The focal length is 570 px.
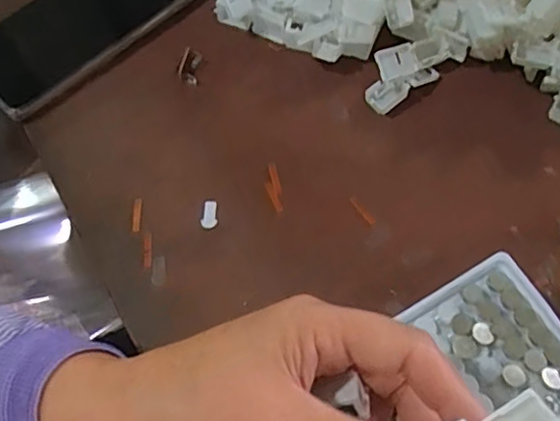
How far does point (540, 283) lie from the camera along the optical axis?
0.328m

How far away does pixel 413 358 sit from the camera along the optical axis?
0.717ft

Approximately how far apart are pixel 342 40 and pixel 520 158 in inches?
5.53

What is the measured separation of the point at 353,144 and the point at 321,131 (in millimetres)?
23

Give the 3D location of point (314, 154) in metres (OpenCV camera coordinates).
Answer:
(0.023, -0.036, 0.372)

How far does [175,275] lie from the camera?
34.4 centimetres

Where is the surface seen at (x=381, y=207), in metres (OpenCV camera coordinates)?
(0.063, -0.002, 0.353)

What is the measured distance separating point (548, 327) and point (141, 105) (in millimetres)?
292

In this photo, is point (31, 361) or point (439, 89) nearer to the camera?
point (31, 361)

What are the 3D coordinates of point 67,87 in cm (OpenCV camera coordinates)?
(-14.5, -8.4, 40.1)

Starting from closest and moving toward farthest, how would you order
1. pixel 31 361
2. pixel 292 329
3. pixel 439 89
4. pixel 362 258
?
pixel 292 329 < pixel 31 361 < pixel 362 258 < pixel 439 89

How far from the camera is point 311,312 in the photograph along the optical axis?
225 mm

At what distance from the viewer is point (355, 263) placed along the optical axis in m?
0.338

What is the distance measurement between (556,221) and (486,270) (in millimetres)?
67

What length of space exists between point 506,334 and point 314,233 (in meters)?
0.123

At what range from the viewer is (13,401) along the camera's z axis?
0.780 ft

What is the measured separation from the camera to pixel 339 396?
0.767ft

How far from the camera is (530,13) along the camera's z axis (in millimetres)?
354

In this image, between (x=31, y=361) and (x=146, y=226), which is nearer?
(x=31, y=361)

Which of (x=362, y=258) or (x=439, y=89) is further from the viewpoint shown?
(x=439, y=89)

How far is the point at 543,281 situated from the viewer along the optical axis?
32.8 centimetres

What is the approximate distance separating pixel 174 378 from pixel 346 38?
0.260 meters

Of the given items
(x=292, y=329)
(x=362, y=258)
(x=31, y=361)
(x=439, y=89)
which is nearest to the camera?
(x=292, y=329)
